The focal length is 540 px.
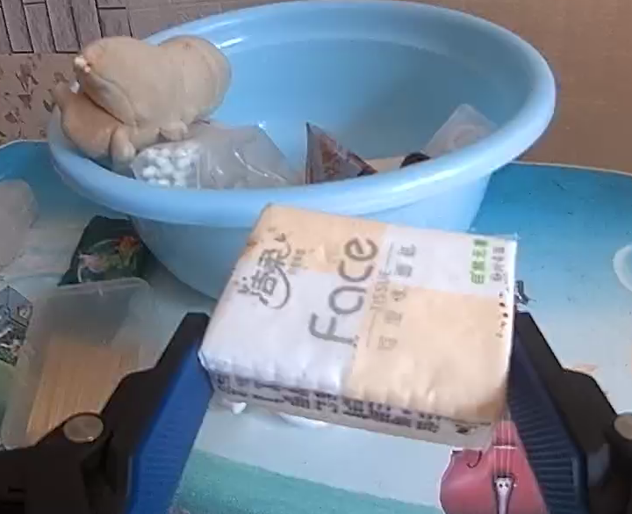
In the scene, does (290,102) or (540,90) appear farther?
(290,102)

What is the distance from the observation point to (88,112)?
0.623 feet

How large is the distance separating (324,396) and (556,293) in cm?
18.7

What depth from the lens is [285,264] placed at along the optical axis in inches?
4.65

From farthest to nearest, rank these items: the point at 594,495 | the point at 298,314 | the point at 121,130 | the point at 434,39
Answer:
the point at 434,39, the point at 121,130, the point at 298,314, the point at 594,495

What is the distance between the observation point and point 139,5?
0.845 meters

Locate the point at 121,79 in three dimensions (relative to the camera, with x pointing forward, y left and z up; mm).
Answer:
(180, 72, 62)

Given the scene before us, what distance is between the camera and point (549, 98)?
207 millimetres

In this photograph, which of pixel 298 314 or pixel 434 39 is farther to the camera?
pixel 434 39

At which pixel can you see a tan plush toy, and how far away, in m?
(146, 105), 0.192 m

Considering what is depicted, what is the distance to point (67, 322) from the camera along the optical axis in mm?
239

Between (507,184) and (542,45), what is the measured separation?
50.0 cm

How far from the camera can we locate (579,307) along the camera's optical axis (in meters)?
0.241

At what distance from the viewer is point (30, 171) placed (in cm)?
40.0

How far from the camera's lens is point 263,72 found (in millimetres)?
358

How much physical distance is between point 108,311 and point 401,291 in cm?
18.9

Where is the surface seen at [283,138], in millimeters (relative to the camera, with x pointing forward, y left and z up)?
(371, 24, 82)
